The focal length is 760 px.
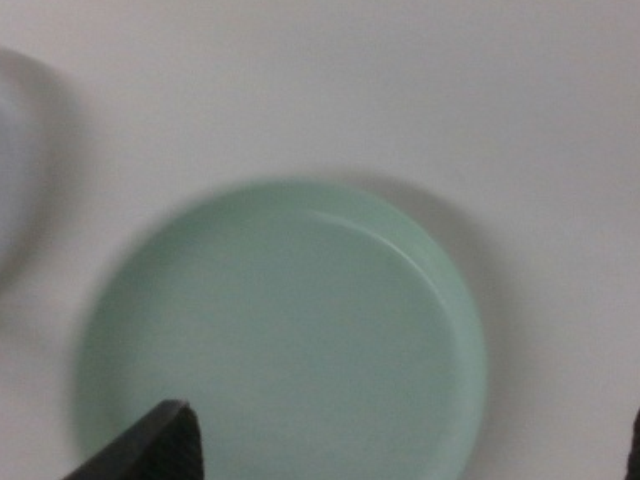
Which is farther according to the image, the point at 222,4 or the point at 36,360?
the point at 222,4

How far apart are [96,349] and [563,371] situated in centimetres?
21.3

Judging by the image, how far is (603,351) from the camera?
325 millimetres

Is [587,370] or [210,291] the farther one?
[210,291]

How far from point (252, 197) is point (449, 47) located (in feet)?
0.444

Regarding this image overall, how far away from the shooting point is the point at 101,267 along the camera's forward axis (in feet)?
1.284

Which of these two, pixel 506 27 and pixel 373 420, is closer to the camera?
pixel 373 420

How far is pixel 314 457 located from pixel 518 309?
0.368ft

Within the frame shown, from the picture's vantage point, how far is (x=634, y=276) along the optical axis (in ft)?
1.105

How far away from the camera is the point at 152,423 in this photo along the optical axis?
106 millimetres

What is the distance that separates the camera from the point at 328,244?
37.1 cm

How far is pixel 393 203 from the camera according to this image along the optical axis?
0.376 m

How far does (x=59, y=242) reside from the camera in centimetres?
40.3

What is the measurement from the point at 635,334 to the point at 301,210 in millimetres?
167

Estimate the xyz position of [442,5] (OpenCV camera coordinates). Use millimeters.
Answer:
(68, -130, 420)

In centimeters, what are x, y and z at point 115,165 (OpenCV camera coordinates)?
(-11.0, -4.0, 41.8)

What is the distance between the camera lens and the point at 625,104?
37.5 cm
